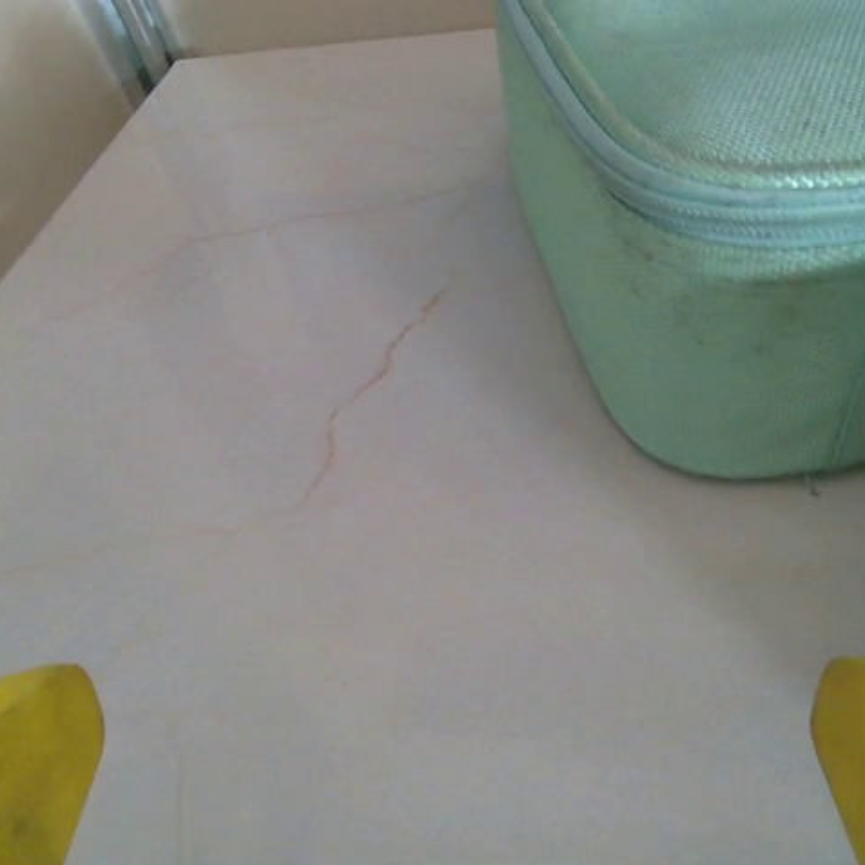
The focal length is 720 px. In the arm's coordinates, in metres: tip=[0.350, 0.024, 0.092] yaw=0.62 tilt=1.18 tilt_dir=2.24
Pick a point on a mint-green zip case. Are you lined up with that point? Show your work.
Mint-green zip case: at (767, 218)
Spot straight below the gripper: (504, 829)
Offset right in the picture ~ 0.060 m
Offset up in the picture ~ 0.079 m
Picture right, in the arm's axes = (cos(yaw), sin(yaw)) = (cos(0.62), sin(0.62)) = (0.814, 0.581)
Picture up, in the arm's axes = (-sin(yaw), cos(yaw)) = (-0.581, 0.814)
Move = offset right * picture right + offset up * picture up = 0.060 * (0.814, 0.581) + 0.079 * (-0.581, 0.814) = (0.003, 0.099) m
Goal = tip + move = (0.350, 0.024) + (0.003, 0.099) = (0.353, 0.123) m
Distance to move = sqrt(0.003**2 + 0.099**2) = 0.099 m
Lined up (within 0.02 m)? 0.099 >= 0.02, so no
